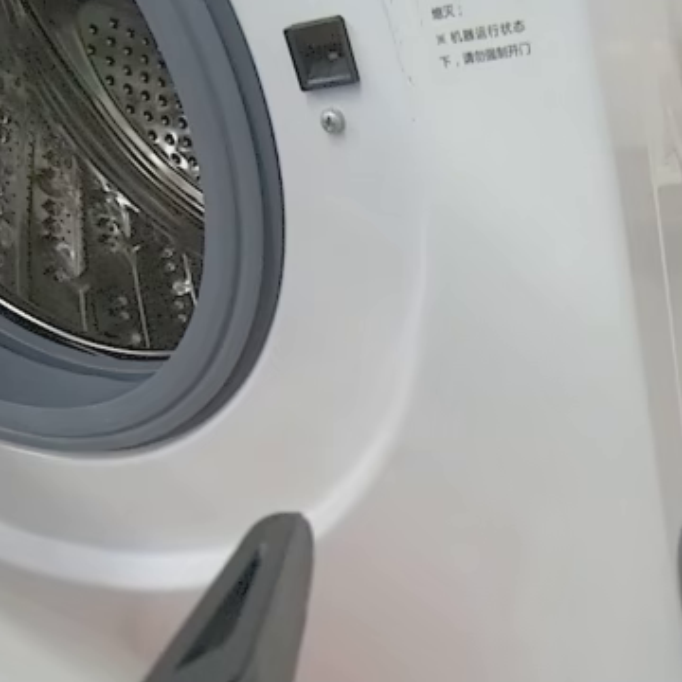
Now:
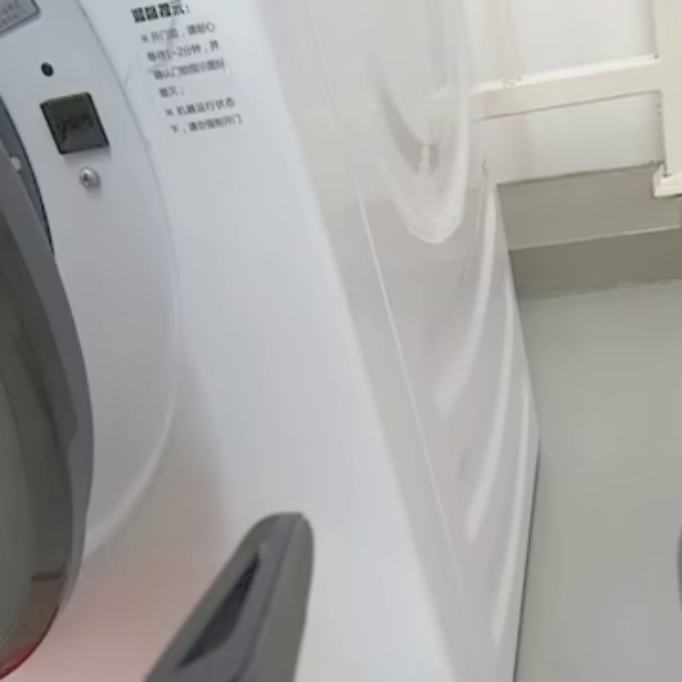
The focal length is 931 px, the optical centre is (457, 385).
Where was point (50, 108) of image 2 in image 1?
[294, 35]
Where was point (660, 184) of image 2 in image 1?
out of view
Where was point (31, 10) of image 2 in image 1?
out of view
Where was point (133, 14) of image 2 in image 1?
out of view
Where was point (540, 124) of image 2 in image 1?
out of view
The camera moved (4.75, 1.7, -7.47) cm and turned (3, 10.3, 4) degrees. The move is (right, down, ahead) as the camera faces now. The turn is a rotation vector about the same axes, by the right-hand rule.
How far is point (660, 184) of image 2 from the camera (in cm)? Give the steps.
In image 1: out of view, so can't triangulate
Depth ≈ 121.4 cm
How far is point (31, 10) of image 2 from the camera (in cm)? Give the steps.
In image 1: out of view, so can't triangulate
Depth ≈ 35.0 cm
